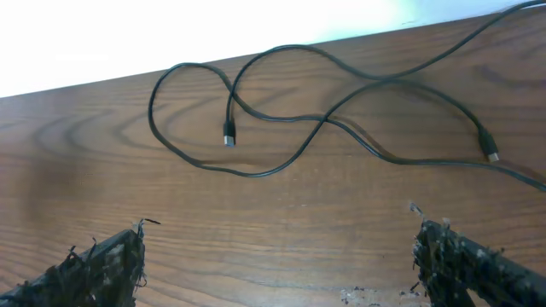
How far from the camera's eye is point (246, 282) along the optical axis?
12.26 inches

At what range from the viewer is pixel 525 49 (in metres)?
0.29

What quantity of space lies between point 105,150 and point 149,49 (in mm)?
176

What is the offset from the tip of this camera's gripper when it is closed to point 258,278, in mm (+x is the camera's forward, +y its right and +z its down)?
(214, -14, 107)

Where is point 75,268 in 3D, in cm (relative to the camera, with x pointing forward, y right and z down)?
(7.0, -5.0, 2.9)

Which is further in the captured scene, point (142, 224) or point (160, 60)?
point (160, 60)

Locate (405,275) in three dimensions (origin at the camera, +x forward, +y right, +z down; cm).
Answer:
(26.7, 13.1, 12.0)

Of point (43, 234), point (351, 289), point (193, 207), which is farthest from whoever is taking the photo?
point (43, 234)

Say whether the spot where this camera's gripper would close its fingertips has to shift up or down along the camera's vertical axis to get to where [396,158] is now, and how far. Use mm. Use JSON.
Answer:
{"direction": "up", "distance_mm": 28}

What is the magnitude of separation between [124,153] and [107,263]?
39.1cm

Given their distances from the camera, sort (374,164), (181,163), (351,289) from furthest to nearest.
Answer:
(181,163) → (374,164) → (351,289)

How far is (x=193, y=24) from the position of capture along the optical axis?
1.153 feet

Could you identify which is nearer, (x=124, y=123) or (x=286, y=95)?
(x=286, y=95)

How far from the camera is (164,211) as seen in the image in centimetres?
37.3

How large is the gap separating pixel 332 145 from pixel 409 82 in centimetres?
11.4

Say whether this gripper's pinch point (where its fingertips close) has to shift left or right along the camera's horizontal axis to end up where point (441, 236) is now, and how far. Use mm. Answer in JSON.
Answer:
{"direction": "right", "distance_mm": 49}

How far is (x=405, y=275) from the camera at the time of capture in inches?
10.52

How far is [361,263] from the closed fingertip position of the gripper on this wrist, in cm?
22.4

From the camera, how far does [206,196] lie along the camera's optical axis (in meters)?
0.36

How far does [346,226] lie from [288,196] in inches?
2.86

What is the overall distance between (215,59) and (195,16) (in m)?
0.08

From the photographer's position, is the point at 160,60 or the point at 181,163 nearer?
the point at 181,163

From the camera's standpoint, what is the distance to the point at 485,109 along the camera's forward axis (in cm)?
28.8

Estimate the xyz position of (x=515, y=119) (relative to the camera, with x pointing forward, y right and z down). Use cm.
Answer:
(27.7, 24.8, -3.3)

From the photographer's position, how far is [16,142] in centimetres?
51.5

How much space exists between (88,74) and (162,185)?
0.26 meters

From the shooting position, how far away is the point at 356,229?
293 millimetres
